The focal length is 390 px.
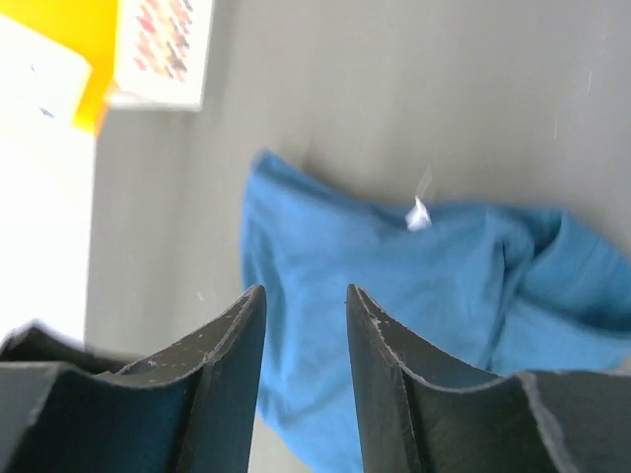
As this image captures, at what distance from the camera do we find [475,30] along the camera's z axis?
24.1 cm

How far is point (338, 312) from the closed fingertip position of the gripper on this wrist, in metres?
0.139

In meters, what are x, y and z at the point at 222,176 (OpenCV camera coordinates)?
(-0.097, -0.065, 0.402)

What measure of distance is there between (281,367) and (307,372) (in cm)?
3.2

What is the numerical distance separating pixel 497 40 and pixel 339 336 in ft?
0.720

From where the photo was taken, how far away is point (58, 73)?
34.1cm

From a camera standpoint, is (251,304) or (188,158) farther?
(188,158)

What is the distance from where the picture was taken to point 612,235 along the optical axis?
201 mm

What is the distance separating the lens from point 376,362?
0.083 metres

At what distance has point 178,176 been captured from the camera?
453mm

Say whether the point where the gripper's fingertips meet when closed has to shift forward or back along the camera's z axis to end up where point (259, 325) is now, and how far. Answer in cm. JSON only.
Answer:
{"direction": "back", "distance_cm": 2.6}

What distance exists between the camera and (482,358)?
0.215m

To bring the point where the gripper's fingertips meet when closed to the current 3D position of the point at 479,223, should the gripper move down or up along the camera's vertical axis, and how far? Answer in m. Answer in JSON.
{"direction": "up", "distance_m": 0.030}

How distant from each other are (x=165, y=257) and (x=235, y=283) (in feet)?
0.445

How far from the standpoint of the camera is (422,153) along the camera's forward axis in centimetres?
26.5

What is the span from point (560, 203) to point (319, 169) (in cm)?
17.5

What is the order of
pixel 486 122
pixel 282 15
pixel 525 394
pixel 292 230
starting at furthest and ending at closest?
pixel 282 15 > pixel 292 230 > pixel 486 122 > pixel 525 394

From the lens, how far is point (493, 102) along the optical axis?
0.236 meters

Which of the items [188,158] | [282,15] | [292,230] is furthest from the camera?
[188,158]

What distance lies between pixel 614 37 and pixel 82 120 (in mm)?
409

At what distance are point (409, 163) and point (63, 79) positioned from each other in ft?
1.036

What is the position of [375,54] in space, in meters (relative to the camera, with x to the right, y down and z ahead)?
(0.045, -0.138, 0.287)

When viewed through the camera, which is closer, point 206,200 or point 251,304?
point 251,304

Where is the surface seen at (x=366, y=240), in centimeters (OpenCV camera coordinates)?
(3.3, 0.1, 24.8)

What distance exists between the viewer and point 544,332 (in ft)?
0.661

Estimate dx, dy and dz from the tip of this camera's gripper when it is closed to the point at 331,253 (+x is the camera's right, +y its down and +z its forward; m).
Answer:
(0.015, -0.010, 0.122)

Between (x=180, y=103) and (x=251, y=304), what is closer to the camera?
(x=251, y=304)
